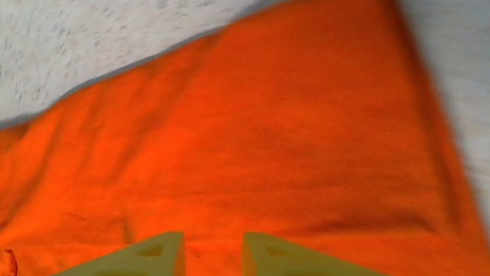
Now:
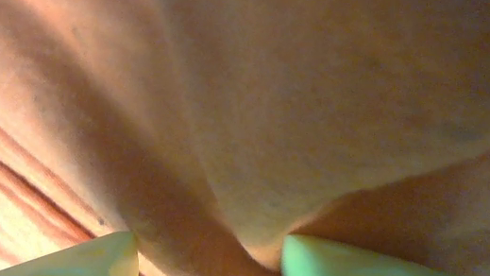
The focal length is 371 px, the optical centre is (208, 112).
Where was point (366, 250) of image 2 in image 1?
on the gripper
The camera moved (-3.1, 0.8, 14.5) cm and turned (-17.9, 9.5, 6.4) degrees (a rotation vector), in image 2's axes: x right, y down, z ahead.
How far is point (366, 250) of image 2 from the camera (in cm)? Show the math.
Match in image 1: it moves with the camera, so can't triangulate
Depth: about 7.8 cm
